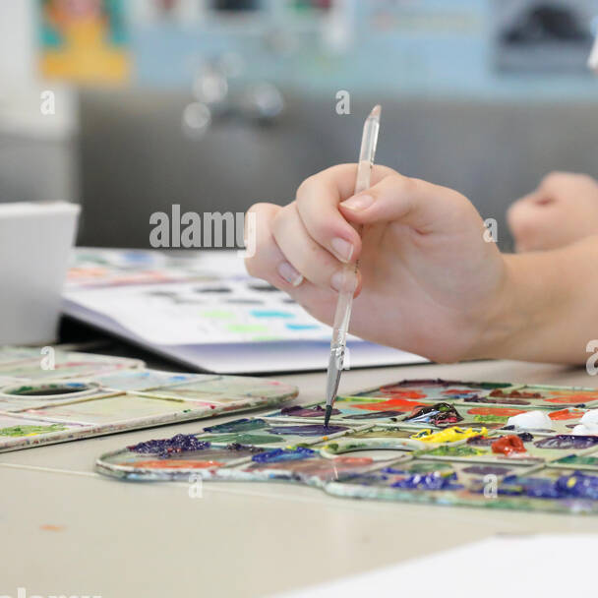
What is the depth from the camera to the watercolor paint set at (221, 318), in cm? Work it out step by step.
Edge pixels: (63, 291), (423, 361)
Physical size across the view ≈ 20.2 cm
Size in the image = √((423 − 63)² + (361 − 291)²) = 367 px
Focal length ≈ 2970 px
Distance = focal length × physical size / size in the image = 2970 × 20.2 / 367 = 163.5 cm
